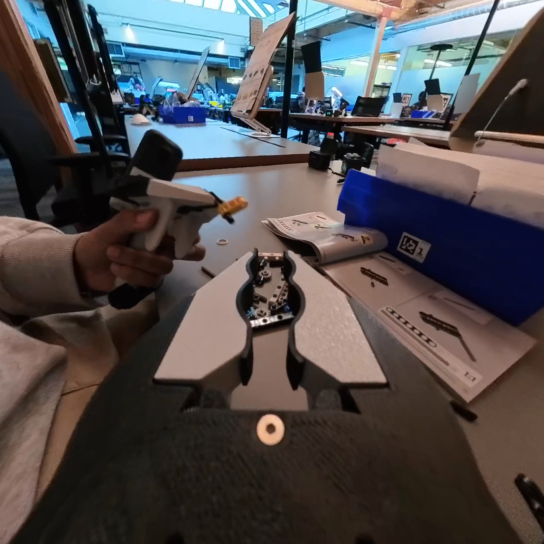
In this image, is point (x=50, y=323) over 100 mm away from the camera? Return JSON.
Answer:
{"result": true}
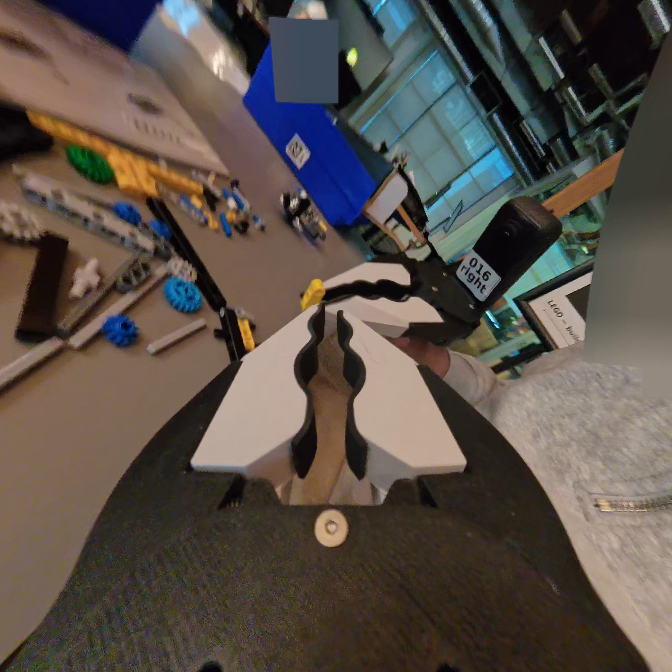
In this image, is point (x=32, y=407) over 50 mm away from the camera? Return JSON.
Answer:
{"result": true}
